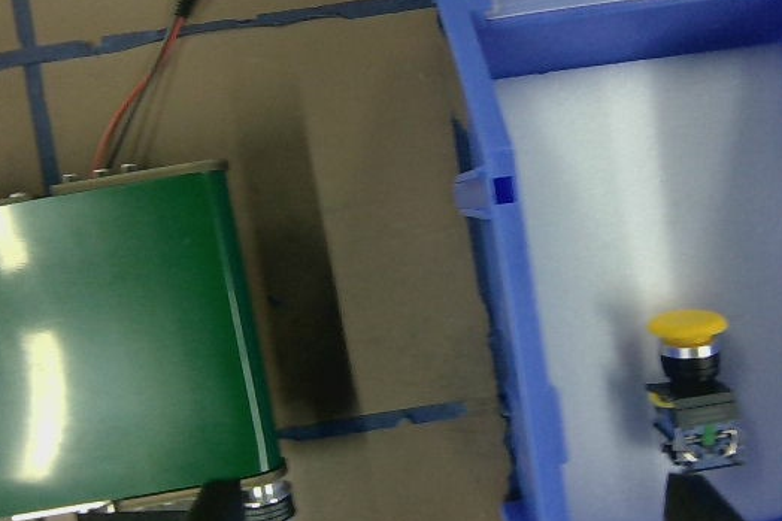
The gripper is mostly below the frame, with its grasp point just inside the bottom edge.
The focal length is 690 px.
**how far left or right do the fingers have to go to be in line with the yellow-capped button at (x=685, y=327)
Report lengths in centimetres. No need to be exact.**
13 centimetres to the right

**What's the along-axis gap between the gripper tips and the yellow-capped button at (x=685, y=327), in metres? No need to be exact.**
approximately 0.19 metres

